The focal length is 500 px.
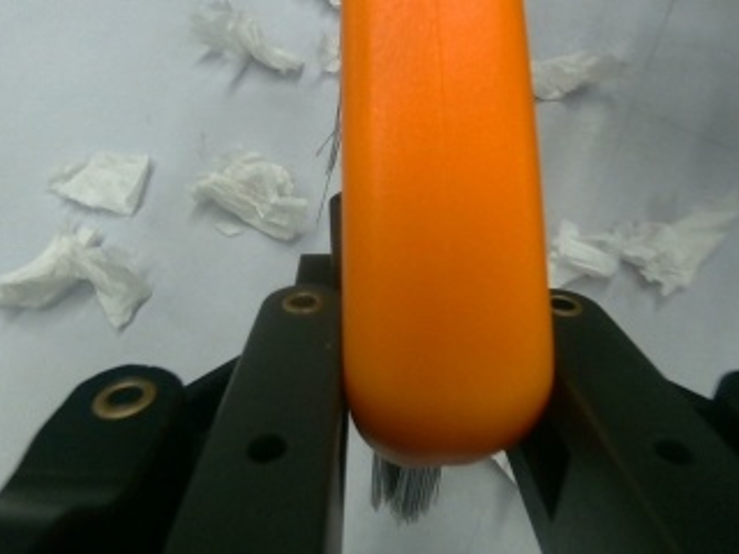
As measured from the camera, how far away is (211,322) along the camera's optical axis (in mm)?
197

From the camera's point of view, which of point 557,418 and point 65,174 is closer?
point 557,418

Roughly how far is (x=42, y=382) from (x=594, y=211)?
238 mm

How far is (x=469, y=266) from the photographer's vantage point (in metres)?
0.069

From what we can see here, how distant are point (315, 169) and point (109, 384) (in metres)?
0.176

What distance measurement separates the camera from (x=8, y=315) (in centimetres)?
19.4

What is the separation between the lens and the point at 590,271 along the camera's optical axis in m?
0.205

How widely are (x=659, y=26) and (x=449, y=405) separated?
317 mm

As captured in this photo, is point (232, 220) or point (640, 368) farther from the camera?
point (232, 220)

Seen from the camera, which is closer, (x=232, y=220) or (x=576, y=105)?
(x=232, y=220)

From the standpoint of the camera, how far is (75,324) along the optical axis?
0.194 m

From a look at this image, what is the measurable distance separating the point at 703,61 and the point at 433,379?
1.006 feet

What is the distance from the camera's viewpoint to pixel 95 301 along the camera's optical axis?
0.650ft

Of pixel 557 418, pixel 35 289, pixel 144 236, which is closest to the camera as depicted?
pixel 557 418

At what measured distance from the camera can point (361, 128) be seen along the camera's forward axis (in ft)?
0.241

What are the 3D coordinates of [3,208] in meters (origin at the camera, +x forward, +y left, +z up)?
(0.213, 0.156, 0.029)

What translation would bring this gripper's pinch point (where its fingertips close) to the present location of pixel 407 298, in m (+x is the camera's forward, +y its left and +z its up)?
(-0.039, 0.000, -0.008)

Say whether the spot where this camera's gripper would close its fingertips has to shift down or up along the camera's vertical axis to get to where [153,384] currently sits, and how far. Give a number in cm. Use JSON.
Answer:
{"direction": "down", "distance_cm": 1.9}

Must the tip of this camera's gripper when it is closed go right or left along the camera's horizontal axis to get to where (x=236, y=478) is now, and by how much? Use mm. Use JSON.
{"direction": "left", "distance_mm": 18}

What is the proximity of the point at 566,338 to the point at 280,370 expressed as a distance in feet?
0.144

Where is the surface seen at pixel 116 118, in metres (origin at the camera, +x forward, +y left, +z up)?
(0.236, 0.120, 0.075)

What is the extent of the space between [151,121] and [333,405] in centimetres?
22.0

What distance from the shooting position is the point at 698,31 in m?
0.288

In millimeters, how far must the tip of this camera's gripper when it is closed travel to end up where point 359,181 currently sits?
37

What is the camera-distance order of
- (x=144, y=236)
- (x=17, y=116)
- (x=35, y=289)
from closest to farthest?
(x=35, y=289) → (x=144, y=236) → (x=17, y=116)

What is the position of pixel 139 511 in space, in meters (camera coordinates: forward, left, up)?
(0.053, 0.025, -0.025)

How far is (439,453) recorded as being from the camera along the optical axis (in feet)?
0.226
